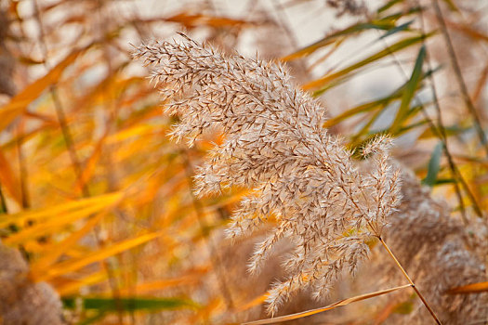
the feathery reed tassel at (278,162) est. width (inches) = 5
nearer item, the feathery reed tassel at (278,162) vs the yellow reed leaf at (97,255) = feathery reed tassel
